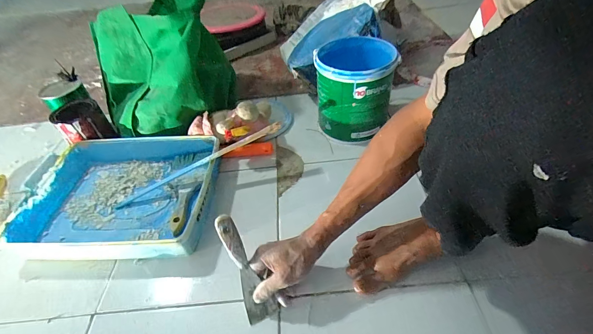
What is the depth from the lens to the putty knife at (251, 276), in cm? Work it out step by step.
Opposite edges: (226, 214), (264, 319)
Actual size across the line of sight ≈ 16.8 cm
Apparent size = sqrt((264 - 226)^2 + (319 - 214)^2) = 112 px
Focal length ≈ 300 px
Depth = focal length * actual size / apparent size = 300 * 16.8 / 112 = 45.0 cm
